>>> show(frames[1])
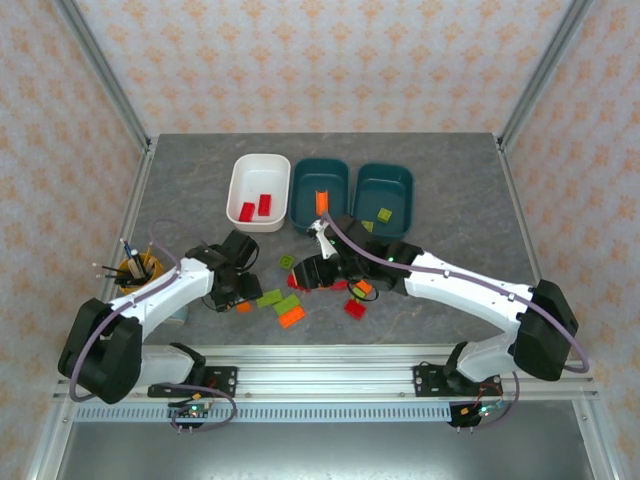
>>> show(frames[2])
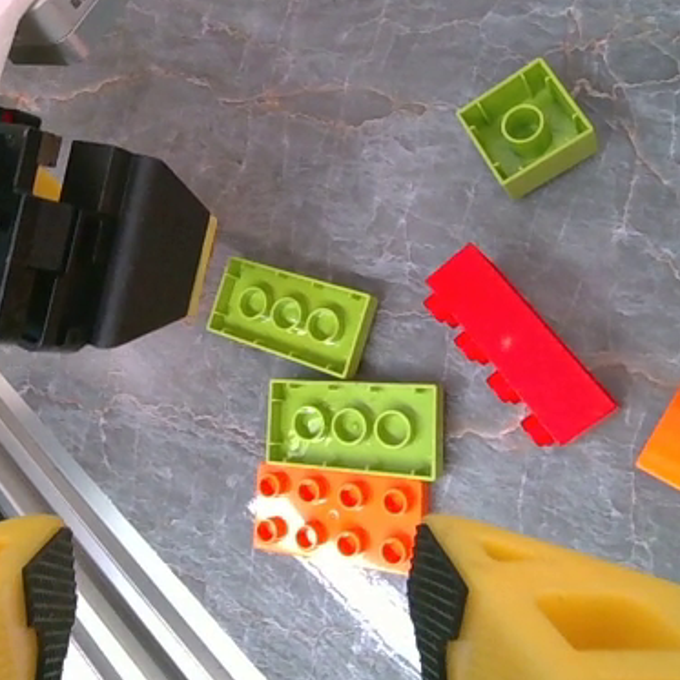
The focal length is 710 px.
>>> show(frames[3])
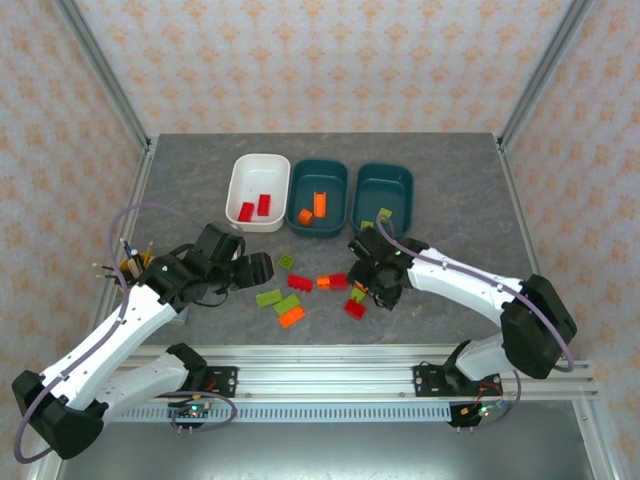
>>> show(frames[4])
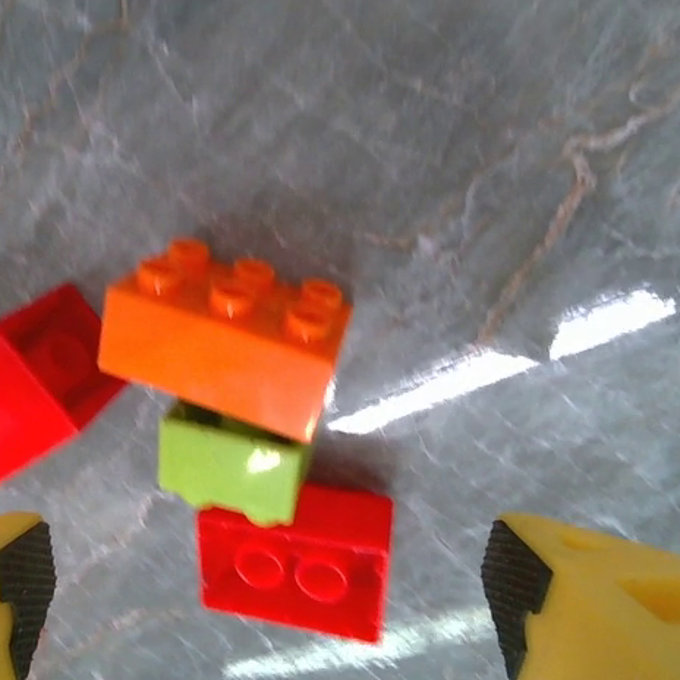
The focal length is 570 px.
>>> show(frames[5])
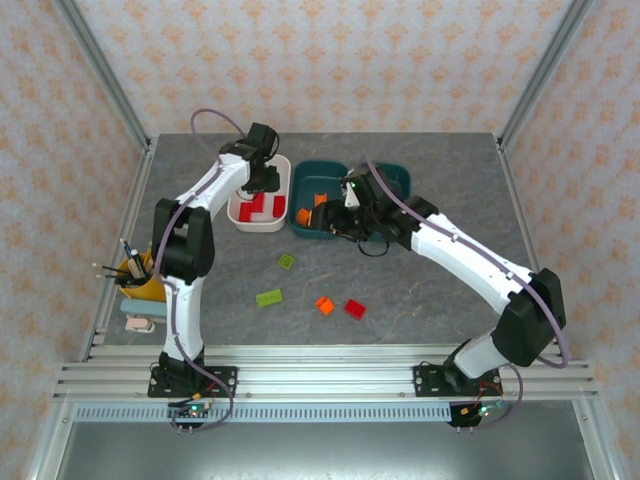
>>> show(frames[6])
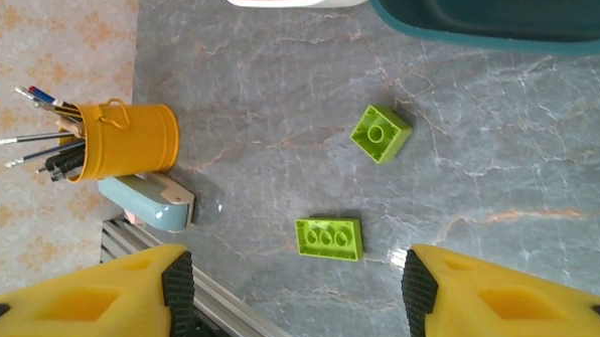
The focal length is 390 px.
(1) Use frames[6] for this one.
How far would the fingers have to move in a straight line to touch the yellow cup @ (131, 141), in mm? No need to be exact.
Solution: 420 mm
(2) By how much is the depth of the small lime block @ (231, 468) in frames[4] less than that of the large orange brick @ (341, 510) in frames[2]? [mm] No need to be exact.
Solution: 128 mm
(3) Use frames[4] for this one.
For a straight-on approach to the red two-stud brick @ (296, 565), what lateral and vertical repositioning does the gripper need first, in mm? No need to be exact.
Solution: right by 7 mm, down by 44 mm
